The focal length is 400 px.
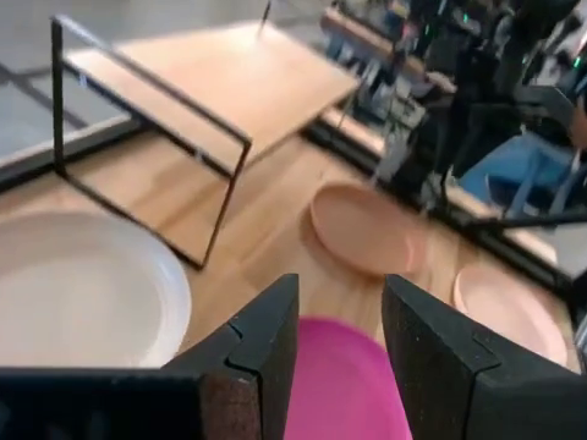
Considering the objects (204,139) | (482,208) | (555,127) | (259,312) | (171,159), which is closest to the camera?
(259,312)

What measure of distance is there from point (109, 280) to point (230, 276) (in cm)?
12.4

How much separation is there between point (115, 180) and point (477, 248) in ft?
2.00

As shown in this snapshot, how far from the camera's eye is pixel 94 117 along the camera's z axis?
1636 mm

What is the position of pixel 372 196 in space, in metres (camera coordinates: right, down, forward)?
(0.136, -0.041, 0.679)

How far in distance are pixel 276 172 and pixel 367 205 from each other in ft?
0.54

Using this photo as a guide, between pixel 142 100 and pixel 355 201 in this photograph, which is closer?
pixel 142 100

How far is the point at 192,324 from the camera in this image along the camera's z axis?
389 millimetres

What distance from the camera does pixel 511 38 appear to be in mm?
397

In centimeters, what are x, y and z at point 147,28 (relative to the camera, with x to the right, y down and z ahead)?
(-96.9, -127.3, 266.8)

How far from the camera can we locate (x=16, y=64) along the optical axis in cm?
201.7

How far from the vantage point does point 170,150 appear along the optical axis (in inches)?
22.36

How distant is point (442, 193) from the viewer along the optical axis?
714 mm

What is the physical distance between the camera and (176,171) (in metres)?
0.54

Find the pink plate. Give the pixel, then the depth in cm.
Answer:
[336, 391], 39.4 cm

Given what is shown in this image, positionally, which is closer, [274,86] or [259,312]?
[259,312]

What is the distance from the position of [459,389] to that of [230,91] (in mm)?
430

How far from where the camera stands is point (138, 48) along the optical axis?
0.43 m
